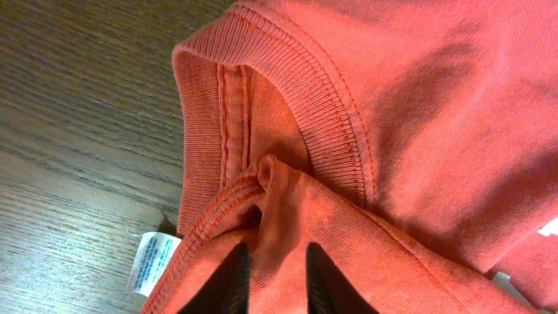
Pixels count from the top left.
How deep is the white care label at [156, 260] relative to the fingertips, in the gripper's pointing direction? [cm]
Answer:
1.9 centimeters
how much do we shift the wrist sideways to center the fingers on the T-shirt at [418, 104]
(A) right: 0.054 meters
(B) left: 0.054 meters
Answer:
A
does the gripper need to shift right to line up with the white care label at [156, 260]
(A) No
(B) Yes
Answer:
A
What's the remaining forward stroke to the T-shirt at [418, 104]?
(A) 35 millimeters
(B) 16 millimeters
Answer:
A
